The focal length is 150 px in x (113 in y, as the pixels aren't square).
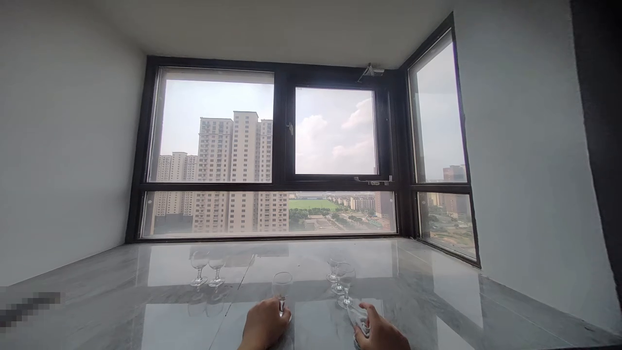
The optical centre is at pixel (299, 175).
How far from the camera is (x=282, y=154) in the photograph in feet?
3.31

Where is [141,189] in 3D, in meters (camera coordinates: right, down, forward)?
(-1.056, 0.128, 1.010)

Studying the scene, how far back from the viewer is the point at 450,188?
3.329 ft

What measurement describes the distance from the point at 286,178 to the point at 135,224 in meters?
1.07

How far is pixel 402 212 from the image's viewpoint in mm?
1048

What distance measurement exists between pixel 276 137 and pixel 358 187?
0.73m

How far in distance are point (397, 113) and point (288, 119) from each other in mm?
772

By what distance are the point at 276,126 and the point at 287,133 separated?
0.287ft

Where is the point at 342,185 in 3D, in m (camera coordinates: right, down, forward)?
(0.308, 0.090, 1.069)

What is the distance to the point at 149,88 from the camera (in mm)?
956

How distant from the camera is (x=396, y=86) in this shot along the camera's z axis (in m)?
1.06

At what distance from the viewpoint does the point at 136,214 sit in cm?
99.0

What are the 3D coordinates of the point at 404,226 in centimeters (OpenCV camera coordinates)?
(72.5, 46.4, 103.3)

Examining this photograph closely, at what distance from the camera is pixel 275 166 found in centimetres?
99.0

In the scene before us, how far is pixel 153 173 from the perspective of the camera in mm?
1056

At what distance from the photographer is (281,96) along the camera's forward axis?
1.01 m
